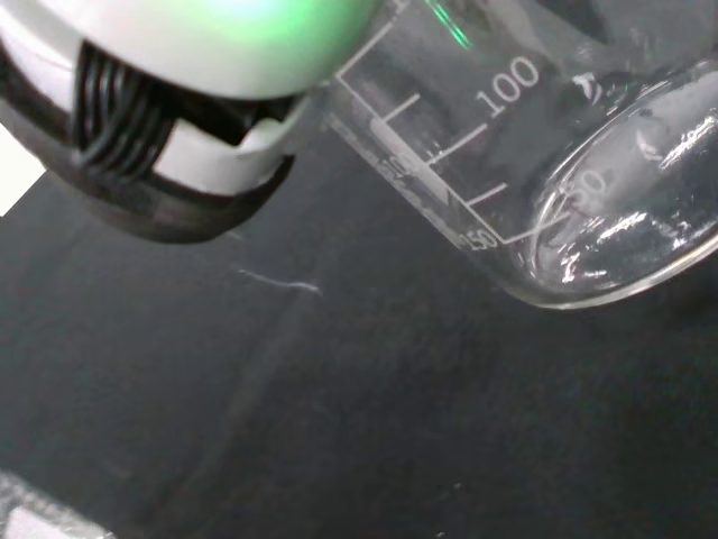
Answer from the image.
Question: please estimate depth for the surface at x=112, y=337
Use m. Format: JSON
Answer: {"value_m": 0.312}

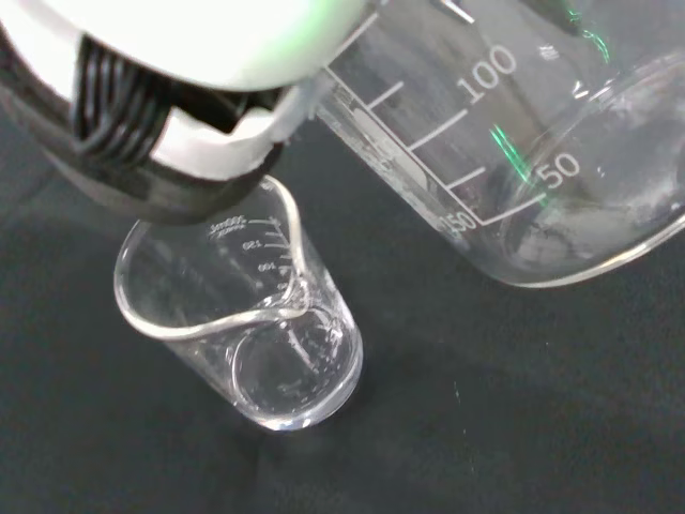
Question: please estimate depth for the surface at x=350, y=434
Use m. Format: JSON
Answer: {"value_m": 0.281}

